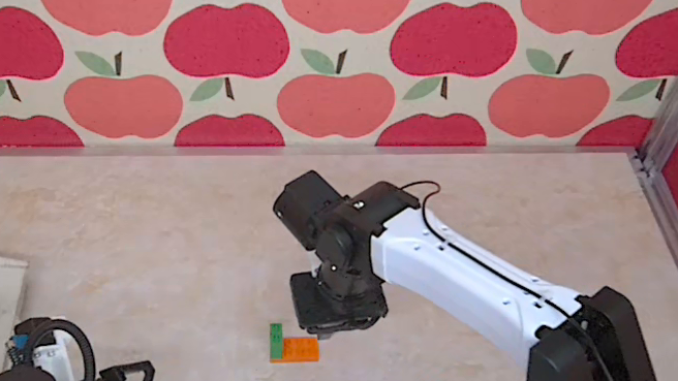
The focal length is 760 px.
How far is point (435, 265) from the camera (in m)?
0.632
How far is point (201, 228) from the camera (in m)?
1.146
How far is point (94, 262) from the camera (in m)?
1.110
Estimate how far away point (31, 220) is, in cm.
115.9
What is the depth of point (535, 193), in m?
1.185
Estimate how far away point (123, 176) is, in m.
1.216
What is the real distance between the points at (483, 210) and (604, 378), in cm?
60.7
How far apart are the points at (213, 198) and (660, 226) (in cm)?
68.8
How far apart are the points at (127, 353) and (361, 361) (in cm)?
30.9
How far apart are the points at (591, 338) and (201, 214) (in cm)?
67.0
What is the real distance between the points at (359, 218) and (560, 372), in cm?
22.7
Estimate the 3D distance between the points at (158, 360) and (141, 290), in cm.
11.1
